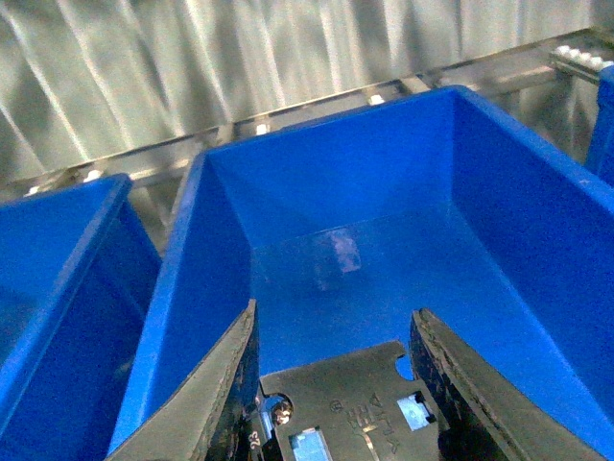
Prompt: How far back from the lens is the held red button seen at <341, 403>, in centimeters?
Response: approximately 7.9cm

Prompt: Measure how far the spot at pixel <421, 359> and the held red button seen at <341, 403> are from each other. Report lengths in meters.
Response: approximately 0.023m

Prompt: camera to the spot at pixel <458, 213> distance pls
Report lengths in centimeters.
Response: approximately 54.5cm

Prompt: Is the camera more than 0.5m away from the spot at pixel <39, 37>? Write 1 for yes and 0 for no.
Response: 1

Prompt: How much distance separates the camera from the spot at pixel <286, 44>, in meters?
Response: approximately 0.950m

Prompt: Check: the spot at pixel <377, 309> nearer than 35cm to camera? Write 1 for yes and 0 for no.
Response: 0

